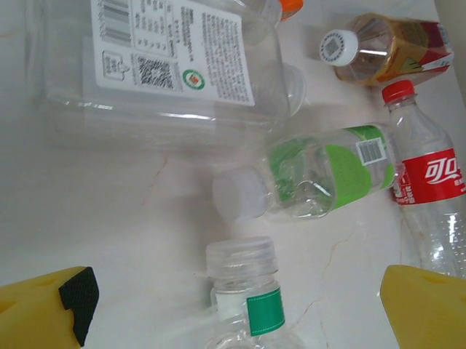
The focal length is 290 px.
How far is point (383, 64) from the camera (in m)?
0.265
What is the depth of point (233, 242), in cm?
15.6
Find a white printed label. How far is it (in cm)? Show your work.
Position in the image: (180, 47)
Edge pixels: (93, 37), (245, 56)
Span in the image = sqrt((245 - 93)**2 + (56 - 37)**2) = 153 px
Real span ~ 8.3 cm
Depth = focal length * real span / span in the image = 290 * 8.3 / 153 = 15.7 cm
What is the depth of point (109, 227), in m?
0.158
